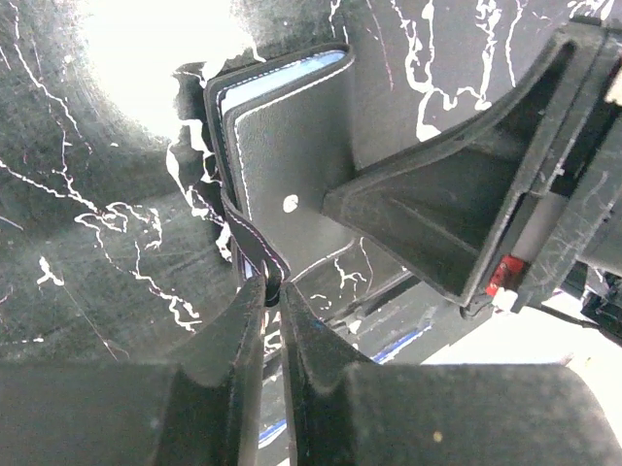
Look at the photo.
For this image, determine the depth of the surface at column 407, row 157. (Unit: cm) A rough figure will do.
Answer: Approximately 18 cm.
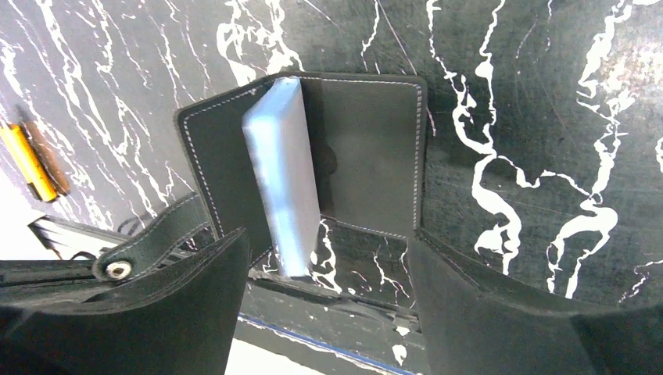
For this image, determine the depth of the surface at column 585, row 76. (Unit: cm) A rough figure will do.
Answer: Approximately 14 cm.
